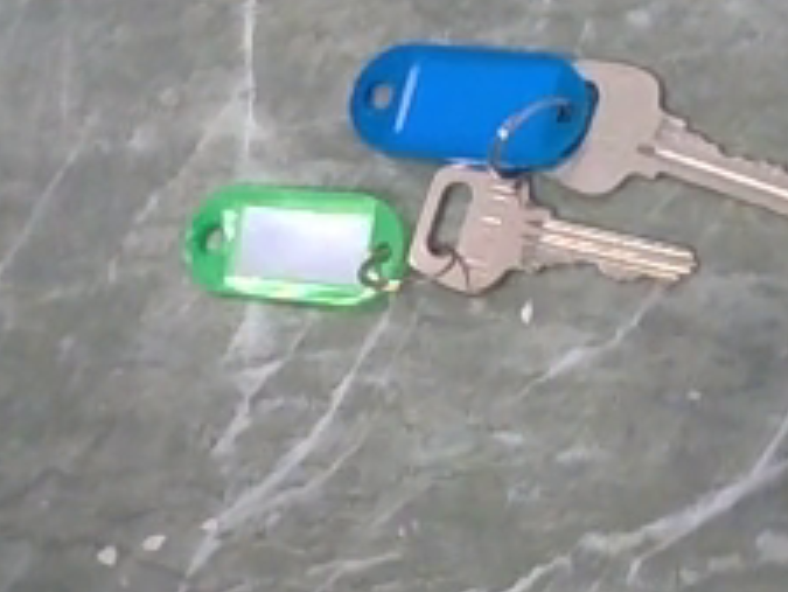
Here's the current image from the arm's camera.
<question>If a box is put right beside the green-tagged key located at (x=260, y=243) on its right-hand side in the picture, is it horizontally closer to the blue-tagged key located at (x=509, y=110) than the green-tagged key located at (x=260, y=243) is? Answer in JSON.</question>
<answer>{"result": "yes"}</answer>
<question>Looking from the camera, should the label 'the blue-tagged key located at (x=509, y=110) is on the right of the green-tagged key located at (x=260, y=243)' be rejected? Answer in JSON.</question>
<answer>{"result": "no"}</answer>
